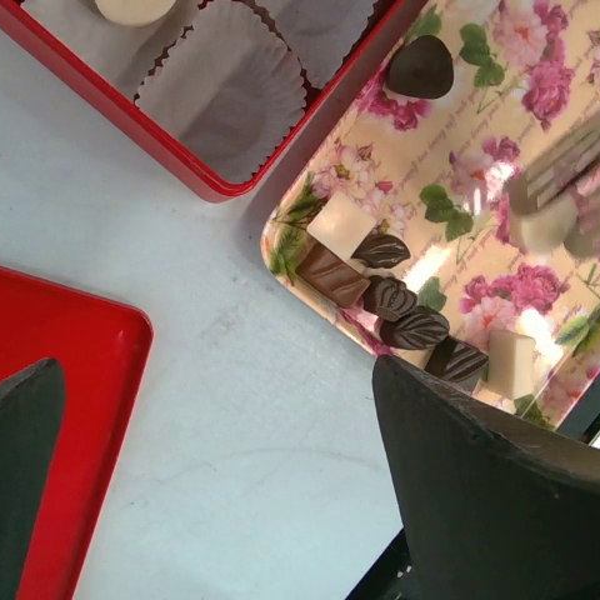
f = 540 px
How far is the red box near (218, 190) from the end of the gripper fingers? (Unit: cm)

10.4

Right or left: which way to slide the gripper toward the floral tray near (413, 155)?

right

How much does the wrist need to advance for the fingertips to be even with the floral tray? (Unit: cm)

16.7

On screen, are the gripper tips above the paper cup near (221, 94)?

no

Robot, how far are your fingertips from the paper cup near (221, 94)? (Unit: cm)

17.7

